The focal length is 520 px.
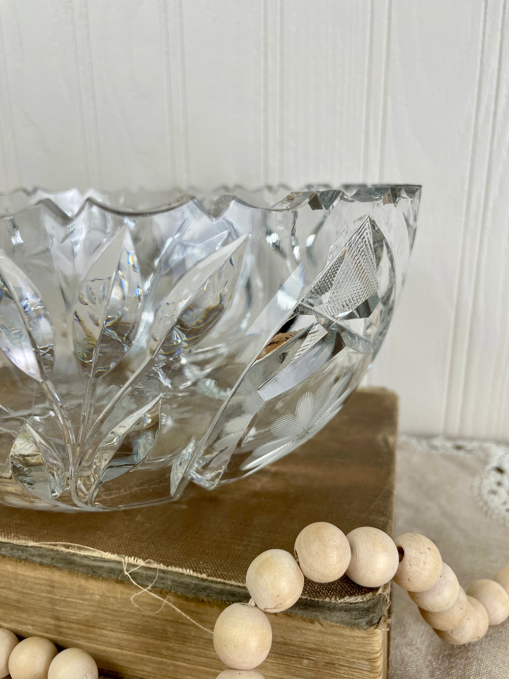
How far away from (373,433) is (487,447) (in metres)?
0.21

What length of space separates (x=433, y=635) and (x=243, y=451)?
0.58ft

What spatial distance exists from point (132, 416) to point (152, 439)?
15 millimetres

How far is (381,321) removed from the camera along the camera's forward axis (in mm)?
308

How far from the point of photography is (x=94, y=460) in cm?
26

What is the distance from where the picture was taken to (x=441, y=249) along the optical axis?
1.85 feet

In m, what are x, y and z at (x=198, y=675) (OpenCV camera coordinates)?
(-0.03, 0.18, 0.28)

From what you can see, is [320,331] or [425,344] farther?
[425,344]

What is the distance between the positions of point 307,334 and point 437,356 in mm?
393

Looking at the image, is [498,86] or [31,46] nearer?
[498,86]

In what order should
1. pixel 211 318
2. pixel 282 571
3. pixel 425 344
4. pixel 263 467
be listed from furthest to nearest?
pixel 425 344 > pixel 263 467 > pixel 211 318 > pixel 282 571

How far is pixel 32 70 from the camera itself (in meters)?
0.62

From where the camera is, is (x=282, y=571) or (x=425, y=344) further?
(x=425, y=344)

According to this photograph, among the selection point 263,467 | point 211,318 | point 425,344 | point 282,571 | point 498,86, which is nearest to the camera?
point 282,571

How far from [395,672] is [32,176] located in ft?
2.10

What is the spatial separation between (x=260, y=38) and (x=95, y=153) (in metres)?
0.23

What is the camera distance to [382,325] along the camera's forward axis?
0.31m

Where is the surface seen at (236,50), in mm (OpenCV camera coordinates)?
(-19, -310, 555)

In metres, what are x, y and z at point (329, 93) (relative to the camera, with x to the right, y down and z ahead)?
(0.08, -0.26, 0.55)

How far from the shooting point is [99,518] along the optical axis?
1.00 ft

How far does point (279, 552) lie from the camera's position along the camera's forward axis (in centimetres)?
24

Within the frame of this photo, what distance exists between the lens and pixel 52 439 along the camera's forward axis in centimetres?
27

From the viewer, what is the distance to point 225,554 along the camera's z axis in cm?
27
